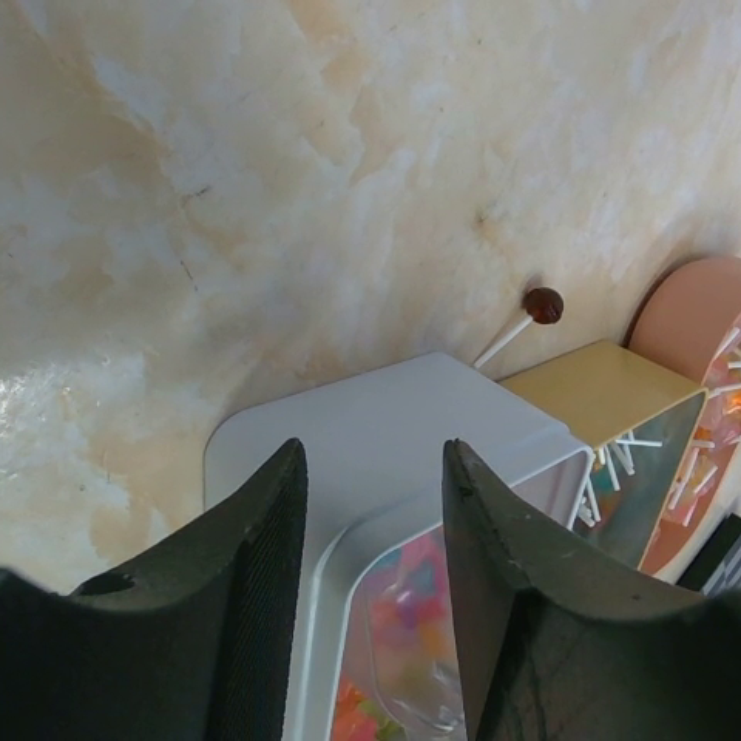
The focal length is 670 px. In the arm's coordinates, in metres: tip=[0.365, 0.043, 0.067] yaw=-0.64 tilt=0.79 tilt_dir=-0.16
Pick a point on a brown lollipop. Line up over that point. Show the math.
Brown lollipop: pixel (544, 301)
Spot straight below the gripper: (250, 368)
Error right in the image ≈ 0.120 m
Error up in the image ≈ -0.013 m, ignoring height (the point only appears above the landing spot because of the viewpoint)
Image right, in the arm's axes = (cos(yaw), sin(yaw)) = (cos(-0.64), sin(-0.64)) = (0.802, -0.597)
Image up, in the arm's axes = (-sin(yaw), cos(yaw)) = (0.597, 0.802)
Move = error right × image right + error up × image up = 0.120 × (0.802, -0.597) + (-0.013) × (0.597, 0.802) = (0.088, -0.082) m
Goal = tip + move = (0.365, 0.043) + (0.088, -0.082) = (0.453, -0.039) m
Distance to move = √(0.088² + (-0.082)²) = 0.120 m
Lined up before the move (within 0.02 m)? 0.120 ≥ 0.02, so no
